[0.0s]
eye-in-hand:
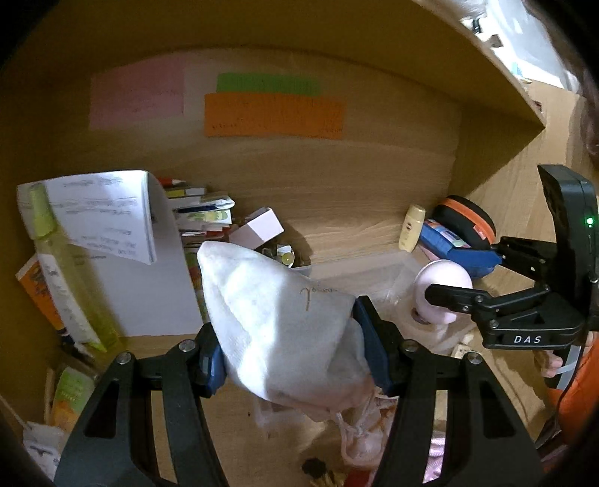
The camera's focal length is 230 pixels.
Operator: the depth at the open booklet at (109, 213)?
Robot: 122 mm from the camera.
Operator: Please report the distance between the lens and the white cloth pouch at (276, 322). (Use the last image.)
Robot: Somewhere near 87 mm.
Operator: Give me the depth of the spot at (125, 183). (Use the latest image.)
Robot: It's about 115 mm away.
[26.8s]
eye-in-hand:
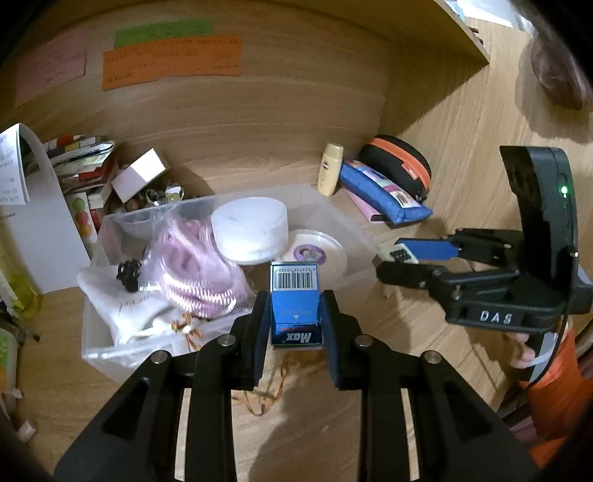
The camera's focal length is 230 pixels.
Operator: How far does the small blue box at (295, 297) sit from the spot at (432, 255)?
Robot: I get 160 mm.
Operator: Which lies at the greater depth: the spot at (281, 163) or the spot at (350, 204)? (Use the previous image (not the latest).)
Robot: The spot at (350, 204).
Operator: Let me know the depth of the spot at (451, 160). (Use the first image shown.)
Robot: Approximately 422 mm.
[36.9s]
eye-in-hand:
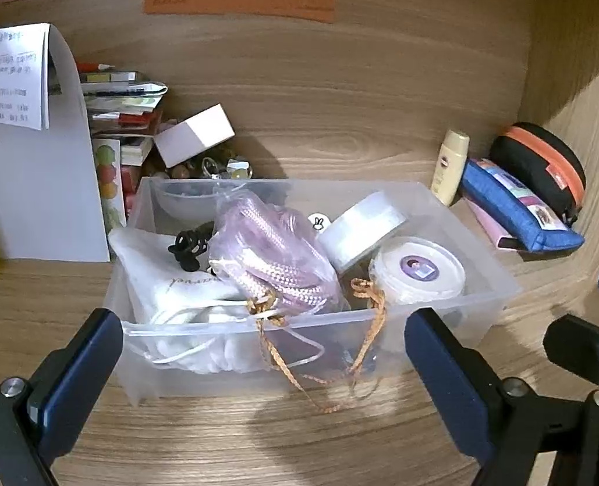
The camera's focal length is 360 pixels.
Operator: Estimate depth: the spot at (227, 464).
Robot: It's about 170 mm away.
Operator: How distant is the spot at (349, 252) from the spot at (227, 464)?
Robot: Roughly 153 mm in a straight line.
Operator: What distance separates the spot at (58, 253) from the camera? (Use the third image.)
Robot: It's roughly 275 mm from the lens.
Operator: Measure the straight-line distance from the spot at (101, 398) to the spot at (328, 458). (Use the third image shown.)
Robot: 143 mm or so.
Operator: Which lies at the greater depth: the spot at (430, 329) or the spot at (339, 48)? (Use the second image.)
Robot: The spot at (339, 48) is deeper.
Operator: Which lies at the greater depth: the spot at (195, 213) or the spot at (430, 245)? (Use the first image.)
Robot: The spot at (430, 245).
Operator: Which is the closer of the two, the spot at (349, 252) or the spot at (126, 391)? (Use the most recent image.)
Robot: The spot at (126, 391), by the look of it.
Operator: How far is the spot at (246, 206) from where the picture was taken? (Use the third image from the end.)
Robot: I'd estimate 334 mm.
